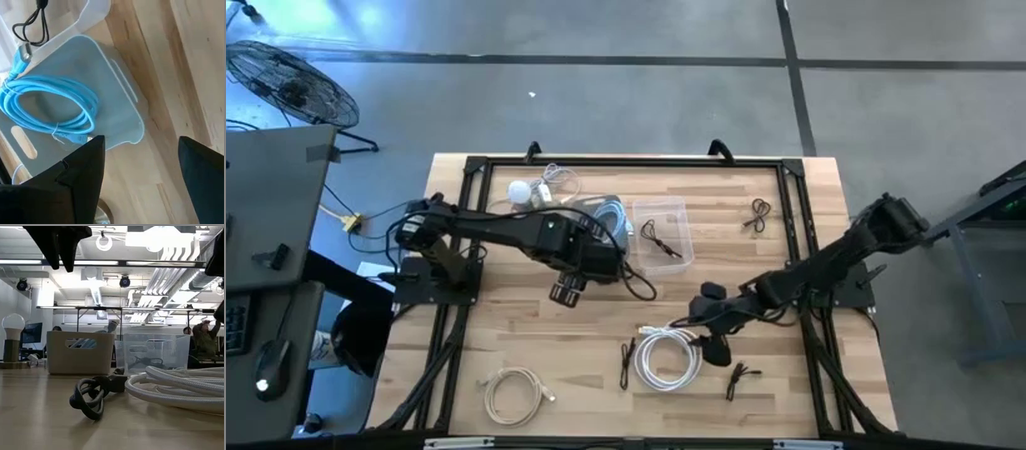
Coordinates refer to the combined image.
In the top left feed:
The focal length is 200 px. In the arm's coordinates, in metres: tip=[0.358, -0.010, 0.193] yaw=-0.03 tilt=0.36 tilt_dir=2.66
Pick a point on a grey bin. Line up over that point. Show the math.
Grey bin: pixel (110, 93)
Spot straight below the gripper: (176, 102)
Gap right in the picture ≈ -0.096 m
Gap up in the picture ≈ 0.011 m
Picture right, in the arm's axes = (cos(yaw), sin(yaw)) = (cos(-0.03), sin(-0.03)) = (1.000, -0.030)
Picture up, in the arm's axes = (-sin(yaw), cos(yaw)) = (0.030, 1.000)
Move = gap right * picture right + gap up * picture up = -0.096 * (1.000, -0.030) + 0.011 * (0.030, 1.000) = (-0.096, 0.014) m
New position = tip + move = (0.358, -0.010) + (-0.096, 0.014) = (0.262, 0.004) m
Length of the move = sqrt((-0.096)^2 + 0.014^2) = 0.097 m
Lined up to begin with (within 0.02 m)? 0.097 >= 0.02, so no
